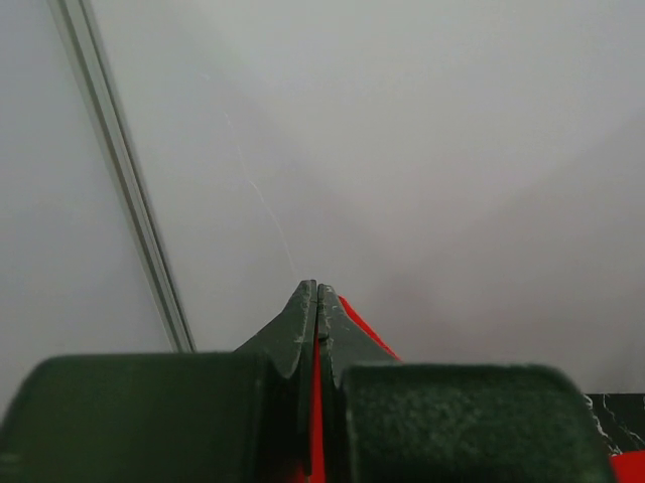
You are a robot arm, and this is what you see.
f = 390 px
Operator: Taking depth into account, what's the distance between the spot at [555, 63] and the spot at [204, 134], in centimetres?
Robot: Taking depth into account, the spot at [555, 63] and the spot at [204, 134] are 45.5 centimetres apart.
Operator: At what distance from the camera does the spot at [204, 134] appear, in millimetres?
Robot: The estimated depth of the spot at [204, 134] from the camera is 534 millimetres.
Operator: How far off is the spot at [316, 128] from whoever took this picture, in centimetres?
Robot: The depth of the spot at [316, 128] is 52.4 centimetres.
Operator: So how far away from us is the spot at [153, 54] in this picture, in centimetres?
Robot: The spot at [153, 54] has a depth from the camera of 48.6 centimetres.
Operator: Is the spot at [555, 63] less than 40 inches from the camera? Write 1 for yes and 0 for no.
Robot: 1
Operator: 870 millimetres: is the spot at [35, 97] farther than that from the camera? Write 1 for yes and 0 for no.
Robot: 0
